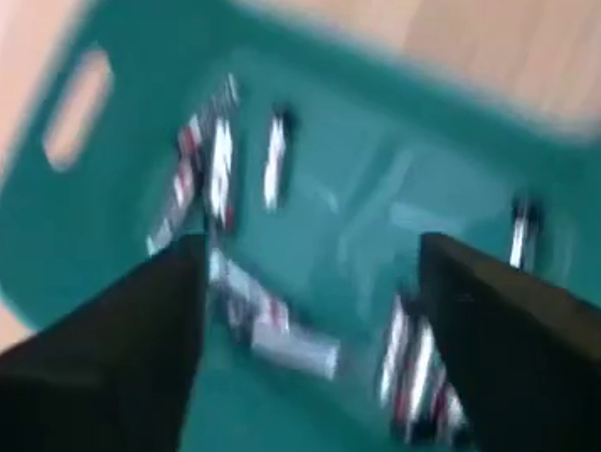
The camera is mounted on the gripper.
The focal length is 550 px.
[request] Please estimate the fingertips' distance from the silvery battery at <295, 348>. I need it in inches. A rough figure will do. Number only.
[reply] 5
